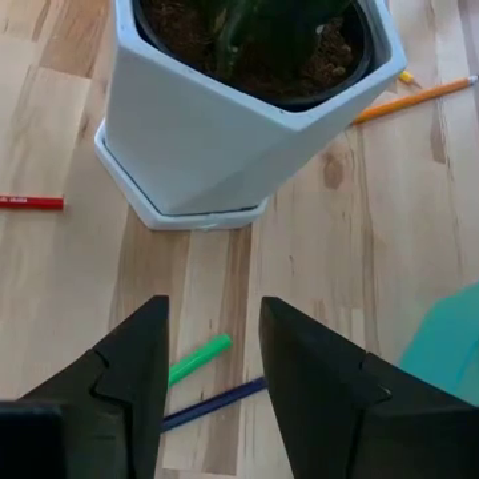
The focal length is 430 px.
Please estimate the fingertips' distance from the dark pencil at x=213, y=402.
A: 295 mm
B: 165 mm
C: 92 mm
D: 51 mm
B
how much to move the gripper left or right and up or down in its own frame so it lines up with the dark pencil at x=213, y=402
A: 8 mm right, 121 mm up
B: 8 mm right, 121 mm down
B
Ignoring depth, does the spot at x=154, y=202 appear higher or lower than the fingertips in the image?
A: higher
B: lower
A
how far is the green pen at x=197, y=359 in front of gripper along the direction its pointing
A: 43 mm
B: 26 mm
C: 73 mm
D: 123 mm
D
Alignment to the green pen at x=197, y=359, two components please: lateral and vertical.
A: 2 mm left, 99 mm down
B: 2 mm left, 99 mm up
A
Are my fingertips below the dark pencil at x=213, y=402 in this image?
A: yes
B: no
B
